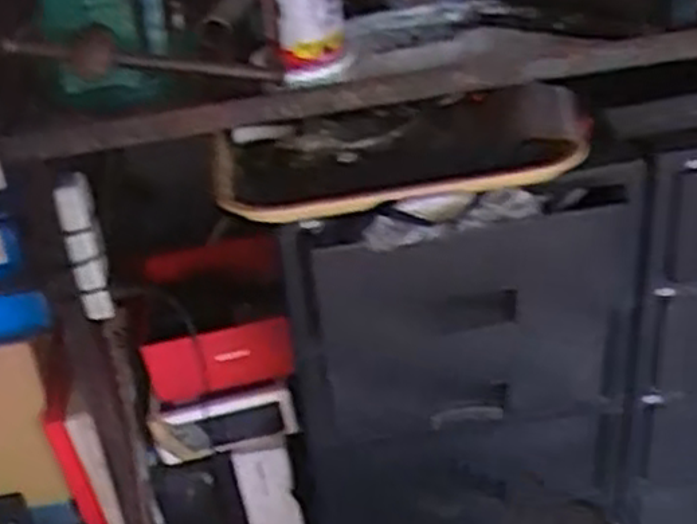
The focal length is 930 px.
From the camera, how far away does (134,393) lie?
107.5cm

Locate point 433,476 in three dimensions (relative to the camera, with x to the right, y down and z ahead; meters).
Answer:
(0.097, 0.249, 1.092)

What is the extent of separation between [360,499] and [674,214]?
0.497 meters

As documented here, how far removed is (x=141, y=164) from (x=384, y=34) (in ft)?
1.748

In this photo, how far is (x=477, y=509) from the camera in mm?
1115

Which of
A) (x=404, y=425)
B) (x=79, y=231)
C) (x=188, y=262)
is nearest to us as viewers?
(x=79, y=231)

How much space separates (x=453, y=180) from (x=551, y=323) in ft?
0.667

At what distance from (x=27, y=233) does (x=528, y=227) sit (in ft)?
1.917

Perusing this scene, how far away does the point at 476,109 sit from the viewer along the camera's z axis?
3.102 feet

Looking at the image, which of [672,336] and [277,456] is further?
[277,456]

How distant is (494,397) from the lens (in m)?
1.025

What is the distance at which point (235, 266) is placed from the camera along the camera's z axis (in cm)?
125.2

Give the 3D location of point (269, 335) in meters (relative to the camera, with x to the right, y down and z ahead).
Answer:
(-0.090, 0.082, 1.050)

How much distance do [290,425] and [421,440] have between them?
15.2 cm

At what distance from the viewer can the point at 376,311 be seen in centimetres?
92.7

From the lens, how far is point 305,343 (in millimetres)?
967

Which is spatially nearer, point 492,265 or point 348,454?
point 492,265

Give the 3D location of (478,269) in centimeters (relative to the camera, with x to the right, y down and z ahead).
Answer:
(12.1, 0.7, 88.0)

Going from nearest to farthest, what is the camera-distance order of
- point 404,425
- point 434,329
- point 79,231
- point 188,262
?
point 79,231 → point 434,329 → point 404,425 → point 188,262

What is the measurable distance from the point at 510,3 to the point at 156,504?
693mm

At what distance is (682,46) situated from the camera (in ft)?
2.648

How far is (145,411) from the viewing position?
1.077 metres

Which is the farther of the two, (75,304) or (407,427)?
(407,427)
